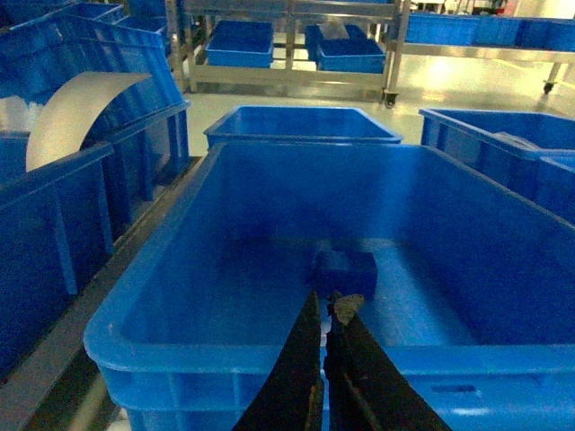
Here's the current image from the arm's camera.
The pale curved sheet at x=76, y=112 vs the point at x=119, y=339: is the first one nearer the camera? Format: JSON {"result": false}
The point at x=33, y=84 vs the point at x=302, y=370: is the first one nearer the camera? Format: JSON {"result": false}
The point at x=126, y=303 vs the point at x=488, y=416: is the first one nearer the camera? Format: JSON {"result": false}
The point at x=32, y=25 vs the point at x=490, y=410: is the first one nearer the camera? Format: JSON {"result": false}
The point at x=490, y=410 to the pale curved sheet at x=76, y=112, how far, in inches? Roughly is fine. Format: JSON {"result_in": 21}
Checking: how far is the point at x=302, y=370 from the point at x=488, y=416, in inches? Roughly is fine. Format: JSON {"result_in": 5}
